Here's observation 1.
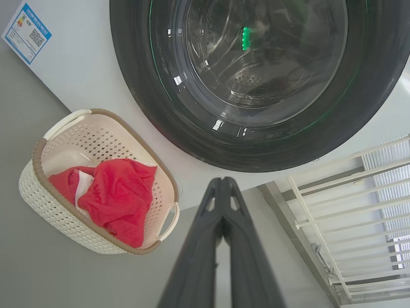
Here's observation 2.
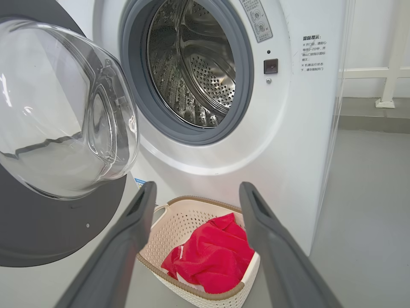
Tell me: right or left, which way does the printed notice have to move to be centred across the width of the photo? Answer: left
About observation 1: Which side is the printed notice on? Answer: left
